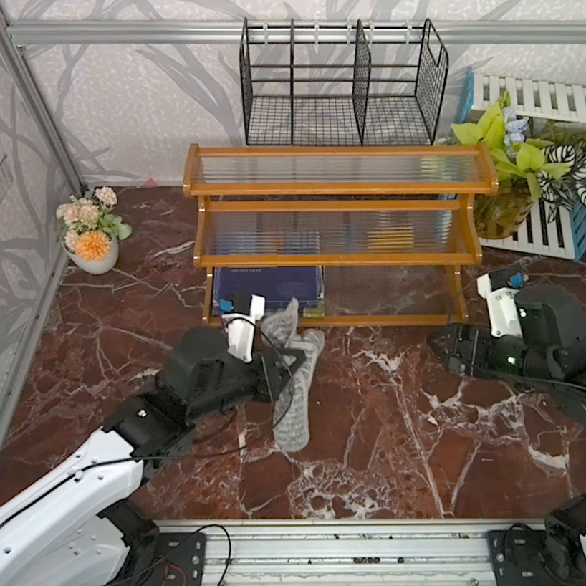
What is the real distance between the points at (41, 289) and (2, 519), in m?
0.729
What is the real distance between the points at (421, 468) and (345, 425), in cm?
13.6
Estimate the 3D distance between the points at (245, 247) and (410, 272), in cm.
34.2
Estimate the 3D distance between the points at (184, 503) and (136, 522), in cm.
14.7
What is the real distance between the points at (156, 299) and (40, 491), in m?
0.565
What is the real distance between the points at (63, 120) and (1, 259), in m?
0.324
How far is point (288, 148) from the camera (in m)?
0.895
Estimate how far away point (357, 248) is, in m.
1.122
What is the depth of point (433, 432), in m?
0.875
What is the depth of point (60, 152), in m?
1.152
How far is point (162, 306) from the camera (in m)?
1.036
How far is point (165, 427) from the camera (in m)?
0.583
